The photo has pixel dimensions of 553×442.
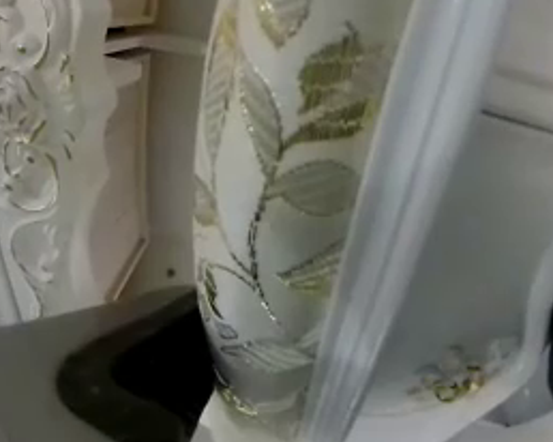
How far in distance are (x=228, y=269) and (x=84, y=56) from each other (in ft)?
0.504

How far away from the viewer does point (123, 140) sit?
43.4cm

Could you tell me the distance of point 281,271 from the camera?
5.8 cm

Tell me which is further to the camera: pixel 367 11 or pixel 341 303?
pixel 341 303

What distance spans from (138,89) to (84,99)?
0.964 ft

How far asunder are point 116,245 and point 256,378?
0.479m

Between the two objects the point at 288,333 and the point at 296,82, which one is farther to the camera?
the point at 288,333

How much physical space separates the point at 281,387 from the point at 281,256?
0.129 ft

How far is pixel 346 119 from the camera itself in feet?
0.140

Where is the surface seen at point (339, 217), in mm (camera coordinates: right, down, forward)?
(10, 0, 50)

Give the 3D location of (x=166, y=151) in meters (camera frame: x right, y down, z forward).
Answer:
(-0.166, -0.097, 0.484)

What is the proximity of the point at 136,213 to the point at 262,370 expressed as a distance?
0.502 metres

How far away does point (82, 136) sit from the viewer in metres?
0.173

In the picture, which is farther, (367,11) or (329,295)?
(329,295)

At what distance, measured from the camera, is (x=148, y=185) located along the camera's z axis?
523 millimetres

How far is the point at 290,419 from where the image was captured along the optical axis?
8.4cm

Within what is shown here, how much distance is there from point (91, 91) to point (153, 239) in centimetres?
44.8

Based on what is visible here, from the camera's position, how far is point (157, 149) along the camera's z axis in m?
0.483

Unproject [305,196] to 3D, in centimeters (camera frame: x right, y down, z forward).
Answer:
(0.4, -0.4, 5.0)

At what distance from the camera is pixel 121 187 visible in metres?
0.467

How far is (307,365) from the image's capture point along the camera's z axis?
0.070m
